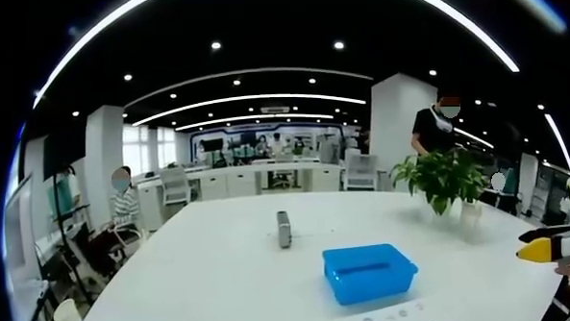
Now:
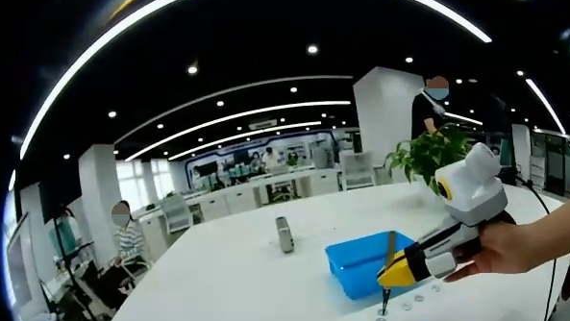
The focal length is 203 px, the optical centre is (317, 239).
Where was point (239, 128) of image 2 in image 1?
[251, 109]
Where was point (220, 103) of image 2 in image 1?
[237, 82]
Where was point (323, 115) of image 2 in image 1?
[336, 110]
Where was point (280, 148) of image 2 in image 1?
[287, 135]
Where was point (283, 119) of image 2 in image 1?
[295, 108]
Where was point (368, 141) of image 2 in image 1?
[376, 145]
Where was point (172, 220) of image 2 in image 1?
[170, 192]
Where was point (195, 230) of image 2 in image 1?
[193, 209]
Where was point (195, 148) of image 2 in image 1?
[204, 122]
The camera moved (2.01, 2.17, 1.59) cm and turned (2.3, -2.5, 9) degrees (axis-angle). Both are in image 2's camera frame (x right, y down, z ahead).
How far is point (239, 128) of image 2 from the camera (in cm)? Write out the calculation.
Match in image 1: (251, 109)
Lens distortion: too large to triangulate
Depth ≈ 460.3 cm
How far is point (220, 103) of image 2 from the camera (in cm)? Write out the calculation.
Match in image 1: (237, 82)
Lens distortion: too large to triangulate
Depth ≈ 292.4 cm
